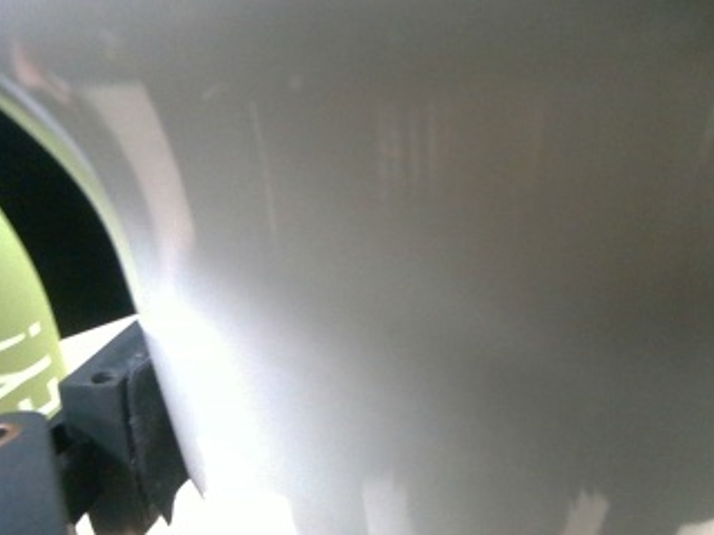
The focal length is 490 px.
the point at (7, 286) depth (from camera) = 26.2 centimeters
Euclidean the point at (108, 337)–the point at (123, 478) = 49.0 centimeters
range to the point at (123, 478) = 6.9 centimeters
